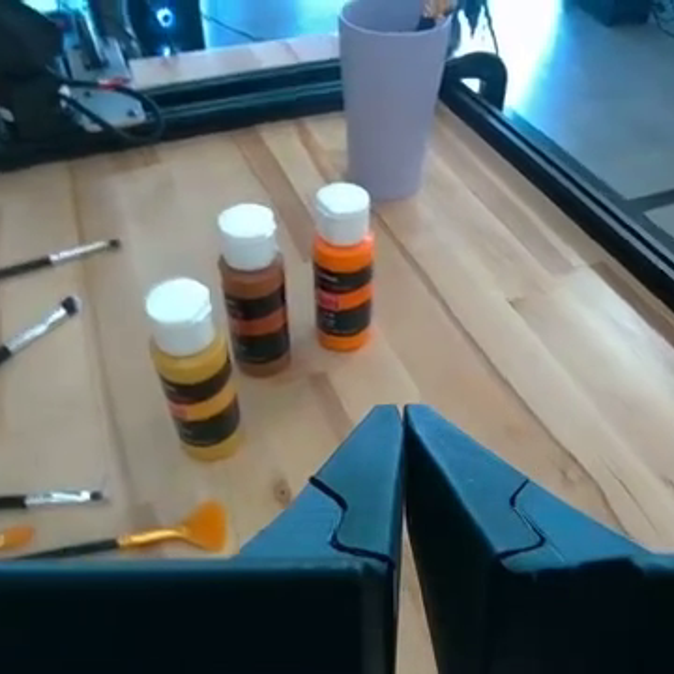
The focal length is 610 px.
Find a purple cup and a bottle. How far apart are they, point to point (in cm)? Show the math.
Purple cup: at (390, 55), depth ≈ 39.5 cm
Bottle: at (191, 354), depth ≈ 26.0 cm
Gap in the image plane ≈ 21.2 cm
Depth gap = 39.5 − 26.0 = 13.5 cm
Total distance = √(gap in the image plane² + depth gap²) = √(21.2² + 13.5²) = 25.1 cm
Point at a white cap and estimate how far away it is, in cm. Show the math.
Position in the image: (341, 199)
Edges: (342, 182), (342, 246)
Span in the image = 246 − 182 = 64 px
Physical span ≈ 3.3 cm
Distance from the camera = focal length × physical span / span in the image = 610 × 3.3 / 64 = 31.5 cm
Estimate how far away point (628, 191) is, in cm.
200.2
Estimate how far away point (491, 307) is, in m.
0.396
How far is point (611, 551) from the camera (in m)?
0.059
